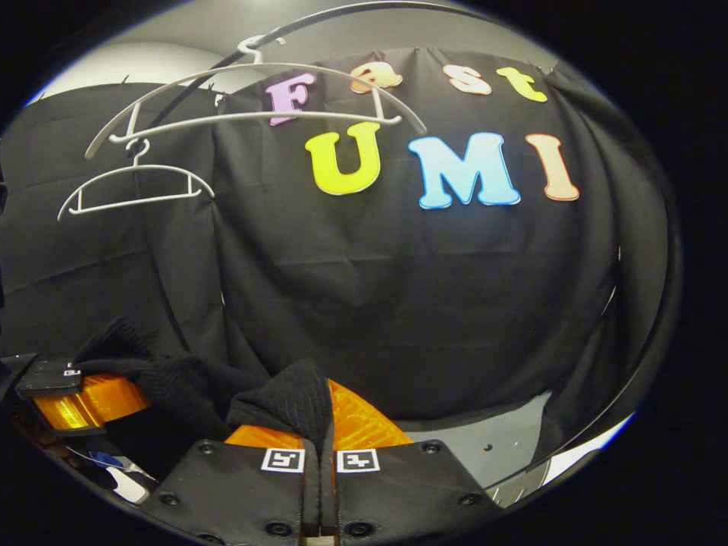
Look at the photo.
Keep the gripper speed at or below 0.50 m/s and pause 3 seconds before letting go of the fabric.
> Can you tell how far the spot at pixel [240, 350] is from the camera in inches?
37.0 in
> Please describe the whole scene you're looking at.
Through a round fisheye view, a gripper with black plates and orange parts holds some ribbed black fabric, with another similar gripper to the left. Two white hangers hang in front of a black cloth backdrop. Colourful letters on the backdrop spell 'Fast UMI'.
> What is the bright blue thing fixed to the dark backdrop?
A letter M
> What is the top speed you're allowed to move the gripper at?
The gripper may move at up to 0.50 m/s.
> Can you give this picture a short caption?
Gripper holding black fabric near hangers
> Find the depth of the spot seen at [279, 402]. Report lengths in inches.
3.7 in
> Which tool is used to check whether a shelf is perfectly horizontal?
A spirit level
